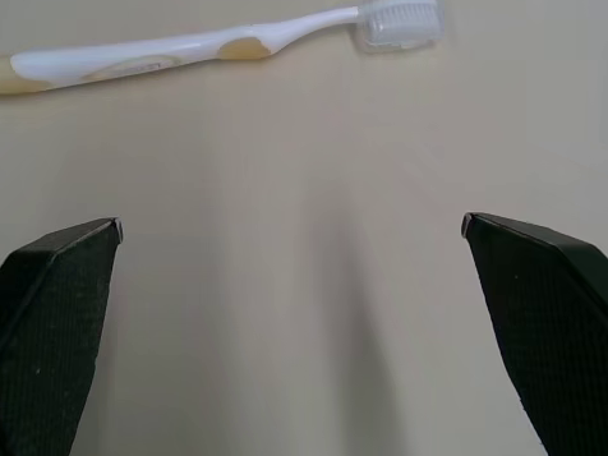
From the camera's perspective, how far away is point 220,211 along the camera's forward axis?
17.4cm

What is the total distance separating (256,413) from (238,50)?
13.7cm

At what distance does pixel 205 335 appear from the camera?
0.498 ft

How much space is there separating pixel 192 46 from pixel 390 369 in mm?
139

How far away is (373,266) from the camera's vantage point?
0.548 feet

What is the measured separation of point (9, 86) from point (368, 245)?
0.147 meters

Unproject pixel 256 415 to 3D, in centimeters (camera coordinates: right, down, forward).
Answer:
(-1.4, 5.3, 14.3)

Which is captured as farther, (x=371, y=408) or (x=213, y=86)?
(x=213, y=86)

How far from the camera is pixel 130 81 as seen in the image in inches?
7.91

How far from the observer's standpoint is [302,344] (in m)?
0.154

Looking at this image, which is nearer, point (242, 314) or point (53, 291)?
point (53, 291)

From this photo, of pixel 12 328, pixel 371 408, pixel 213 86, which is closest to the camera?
pixel 12 328

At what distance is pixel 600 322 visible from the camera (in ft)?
0.217

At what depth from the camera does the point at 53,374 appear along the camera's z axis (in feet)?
0.227

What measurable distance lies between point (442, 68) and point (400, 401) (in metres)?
0.141

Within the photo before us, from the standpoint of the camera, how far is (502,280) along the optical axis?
9.2 cm

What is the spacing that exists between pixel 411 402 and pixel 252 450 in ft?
0.153

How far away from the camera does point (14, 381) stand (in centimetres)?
6.0

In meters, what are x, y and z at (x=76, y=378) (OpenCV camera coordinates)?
(-0.035, 0.023, 0.077)

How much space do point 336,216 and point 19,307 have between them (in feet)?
0.405

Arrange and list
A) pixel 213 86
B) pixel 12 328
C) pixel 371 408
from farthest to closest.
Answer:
pixel 213 86
pixel 371 408
pixel 12 328

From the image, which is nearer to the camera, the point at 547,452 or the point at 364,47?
the point at 547,452

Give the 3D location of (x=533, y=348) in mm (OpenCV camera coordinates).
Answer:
(36, 19, 81)
